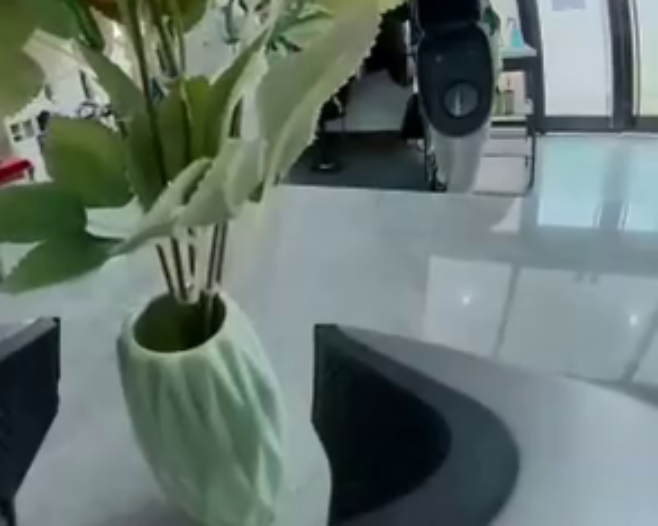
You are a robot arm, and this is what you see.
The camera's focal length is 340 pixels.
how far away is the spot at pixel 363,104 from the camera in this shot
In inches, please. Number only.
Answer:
112.9
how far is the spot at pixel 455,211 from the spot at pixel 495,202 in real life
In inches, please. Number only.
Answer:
2.1
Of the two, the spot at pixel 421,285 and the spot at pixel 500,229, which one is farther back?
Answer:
spot at pixel 500,229
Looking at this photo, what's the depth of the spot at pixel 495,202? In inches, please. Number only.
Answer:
16.2
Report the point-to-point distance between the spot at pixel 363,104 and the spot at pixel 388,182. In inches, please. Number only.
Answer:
37.7
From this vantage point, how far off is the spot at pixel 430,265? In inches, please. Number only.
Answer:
13.1
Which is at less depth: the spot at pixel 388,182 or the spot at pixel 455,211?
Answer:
spot at pixel 455,211
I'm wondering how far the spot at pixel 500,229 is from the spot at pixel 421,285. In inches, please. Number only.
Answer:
4.7
